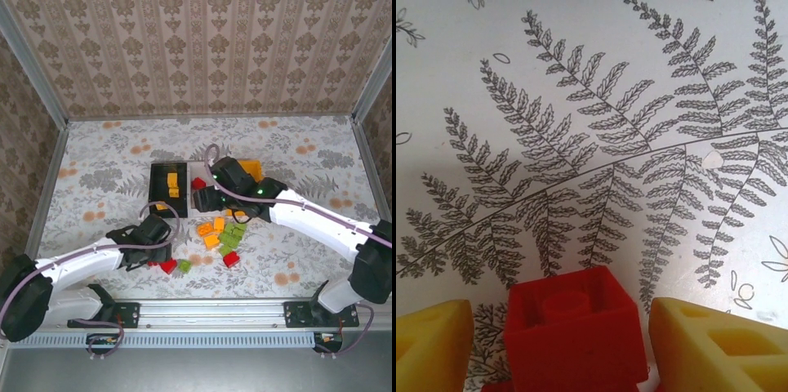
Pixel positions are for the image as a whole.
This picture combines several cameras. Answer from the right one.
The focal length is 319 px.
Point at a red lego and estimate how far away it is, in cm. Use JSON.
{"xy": [573, 331], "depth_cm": 7.2}
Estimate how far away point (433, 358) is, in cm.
6.7
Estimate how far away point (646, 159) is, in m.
0.102
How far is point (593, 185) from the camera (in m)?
0.101
